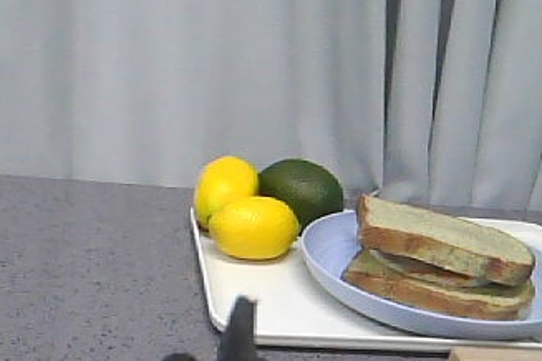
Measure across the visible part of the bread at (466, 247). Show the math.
Actual size ~ 13.7 cm
Endpoints: (358, 218), (533, 266)
Apparent size = sqrt((533 - 358)**2 + (266 - 218)**2) = 181 px
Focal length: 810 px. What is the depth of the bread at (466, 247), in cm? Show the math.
Distance = focal length * actual size / apparent size = 810 * 13.7 / 181 = 61.3 cm
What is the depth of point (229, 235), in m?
0.689
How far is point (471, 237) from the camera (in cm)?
65.6
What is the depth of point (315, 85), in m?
0.871
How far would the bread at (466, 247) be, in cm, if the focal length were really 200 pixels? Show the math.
Distance = focal length * actual size / apparent size = 200 * 13.7 / 181 = 15.1 cm
